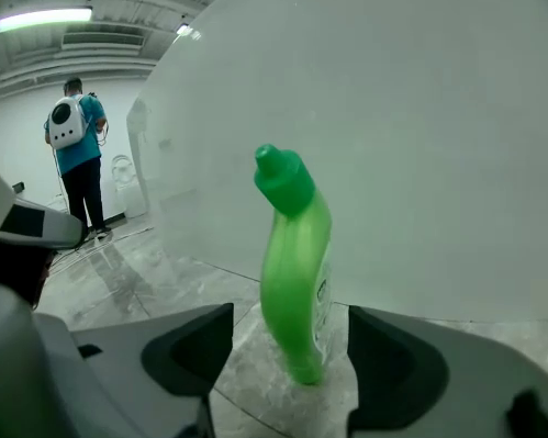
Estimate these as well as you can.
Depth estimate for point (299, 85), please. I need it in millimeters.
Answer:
159mm
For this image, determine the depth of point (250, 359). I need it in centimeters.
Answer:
18.3cm
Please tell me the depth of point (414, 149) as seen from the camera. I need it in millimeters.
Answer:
121mm
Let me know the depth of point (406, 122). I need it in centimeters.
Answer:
11.6cm
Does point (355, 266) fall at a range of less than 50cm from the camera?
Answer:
yep
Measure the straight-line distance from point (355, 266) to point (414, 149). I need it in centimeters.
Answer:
15.6cm
